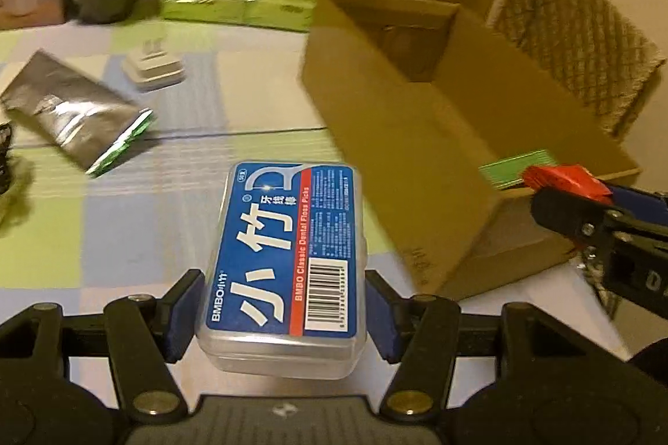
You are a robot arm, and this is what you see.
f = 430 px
> A crop window starts centred on the image; to move it farther from the silver foil pouch, should it slide right or left?
right
> Bucketing x into two bins where bin 0 is the right half, which does the silver foil pouch fall in, column 1 or column 0?
column 1
